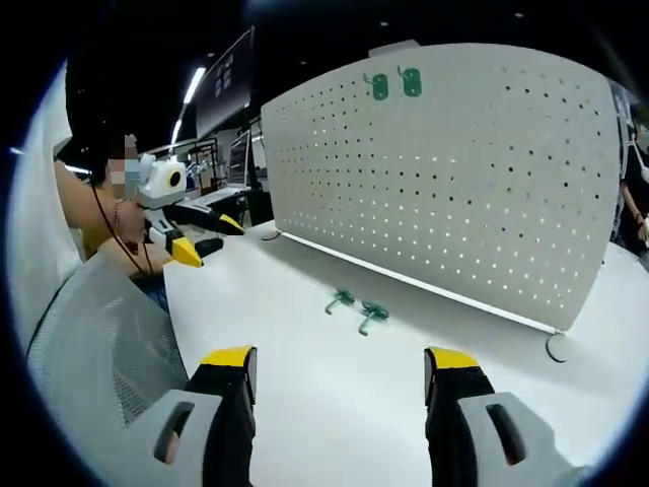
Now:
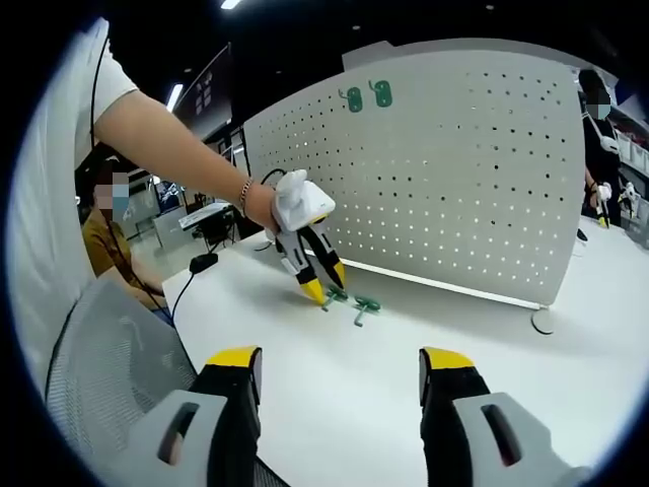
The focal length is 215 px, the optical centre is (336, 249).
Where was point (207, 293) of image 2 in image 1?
[207, 280]
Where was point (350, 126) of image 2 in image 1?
[373, 115]
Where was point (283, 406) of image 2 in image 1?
[271, 414]
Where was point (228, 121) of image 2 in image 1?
[246, 104]
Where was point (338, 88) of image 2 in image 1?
[363, 73]
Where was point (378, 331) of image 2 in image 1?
[385, 340]
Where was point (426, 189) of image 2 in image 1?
[451, 190]
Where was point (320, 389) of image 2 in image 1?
[314, 400]
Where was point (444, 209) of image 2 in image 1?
[469, 214]
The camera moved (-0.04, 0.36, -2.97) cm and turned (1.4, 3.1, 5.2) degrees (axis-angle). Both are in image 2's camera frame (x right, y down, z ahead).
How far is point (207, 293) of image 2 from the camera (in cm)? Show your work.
Same point in image 1: (207, 280)
Lens distortion: too large to triangulate
Estimated depth ≈ 41.3 cm
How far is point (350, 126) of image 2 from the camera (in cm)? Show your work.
Same point in image 1: (373, 115)
Lens distortion: too large to triangulate
Estimated depth ≈ 31.5 cm
